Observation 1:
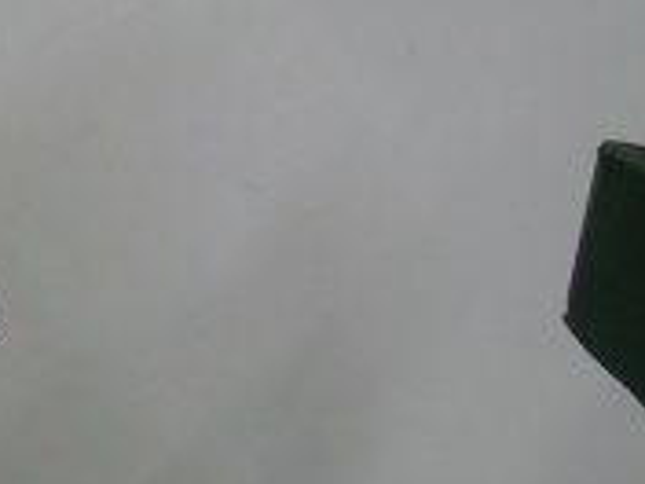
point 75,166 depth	19.5 centimeters
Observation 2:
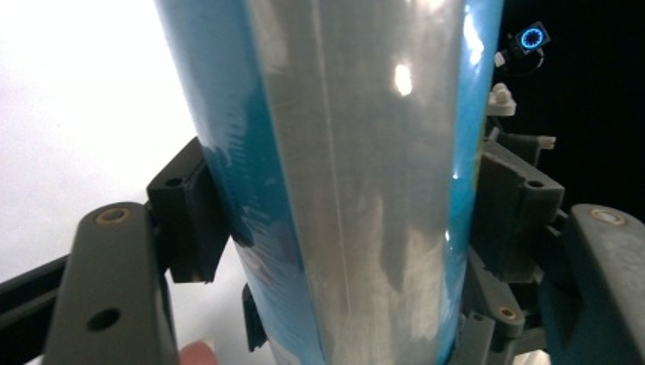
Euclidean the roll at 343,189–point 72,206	19.0 centimeters
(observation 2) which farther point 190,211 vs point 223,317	point 223,317
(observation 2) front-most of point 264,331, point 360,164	point 360,164
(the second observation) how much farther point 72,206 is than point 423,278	10.9 centimeters
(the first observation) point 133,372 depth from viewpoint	17.4 centimeters
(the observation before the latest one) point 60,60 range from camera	20.9 centimeters
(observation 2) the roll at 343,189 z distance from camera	6.3 centimeters
